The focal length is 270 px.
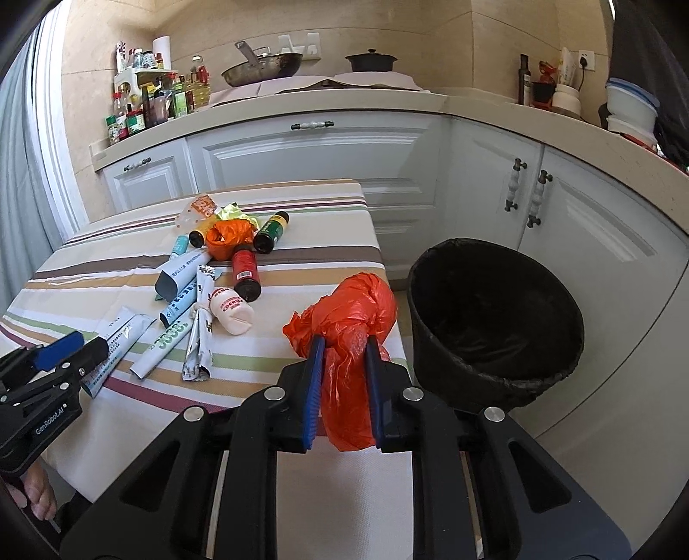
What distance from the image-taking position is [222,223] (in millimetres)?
253

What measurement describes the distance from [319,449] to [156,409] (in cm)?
11.5

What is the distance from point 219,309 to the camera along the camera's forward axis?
178 millimetres

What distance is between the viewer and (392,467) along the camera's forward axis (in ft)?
0.361

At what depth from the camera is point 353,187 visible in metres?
0.429

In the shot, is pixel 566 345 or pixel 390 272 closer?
pixel 566 345

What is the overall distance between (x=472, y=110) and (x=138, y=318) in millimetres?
760

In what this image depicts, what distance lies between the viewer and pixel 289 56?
677 mm

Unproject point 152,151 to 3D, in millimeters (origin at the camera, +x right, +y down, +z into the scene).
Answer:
(-608, -399, 602)

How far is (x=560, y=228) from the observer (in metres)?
0.352

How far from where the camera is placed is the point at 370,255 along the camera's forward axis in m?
0.262

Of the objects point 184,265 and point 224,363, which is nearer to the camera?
point 224,363

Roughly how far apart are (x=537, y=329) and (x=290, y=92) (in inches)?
30.80

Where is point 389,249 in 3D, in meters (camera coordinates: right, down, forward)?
(0.162, -0.103, 0.954)

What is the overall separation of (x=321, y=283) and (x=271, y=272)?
51 mm

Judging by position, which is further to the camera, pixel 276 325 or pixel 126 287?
pixel 126 287

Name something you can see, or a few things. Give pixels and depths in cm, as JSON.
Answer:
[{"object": "green bottle", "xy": [271, 231], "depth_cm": 26.9}, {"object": "black bin", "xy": [495, 318], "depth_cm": 43.2}, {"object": "red bottle", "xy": [244, 269], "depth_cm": 21.3}, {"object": "white bottle", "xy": [230, 310], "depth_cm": 17.3}, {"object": "crumpled red plastic bag", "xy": [348, 318], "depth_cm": 12.1}]

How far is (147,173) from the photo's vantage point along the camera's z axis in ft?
2.107
